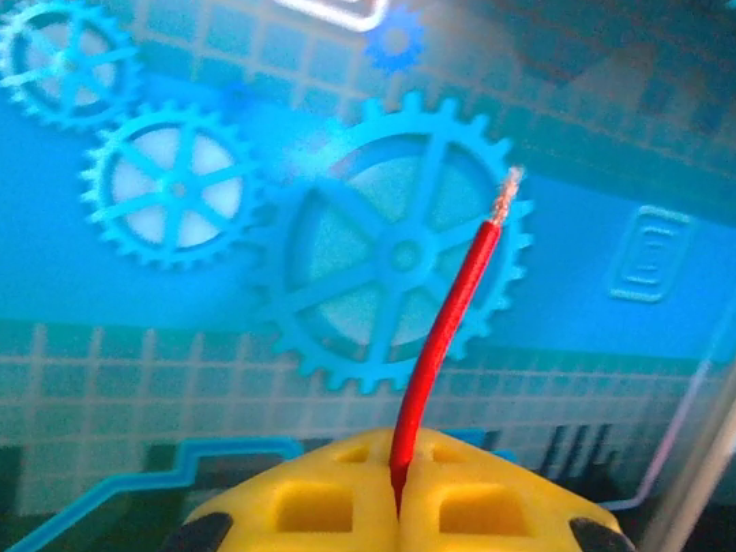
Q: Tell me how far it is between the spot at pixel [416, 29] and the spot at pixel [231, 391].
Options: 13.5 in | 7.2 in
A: 13.5 in
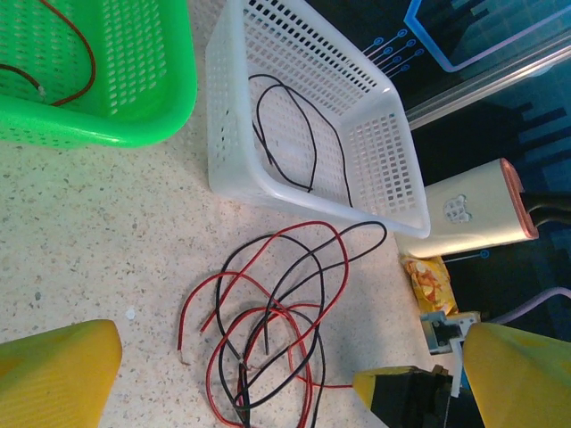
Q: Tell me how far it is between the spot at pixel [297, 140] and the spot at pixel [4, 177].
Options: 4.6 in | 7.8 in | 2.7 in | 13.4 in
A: 13.4 in
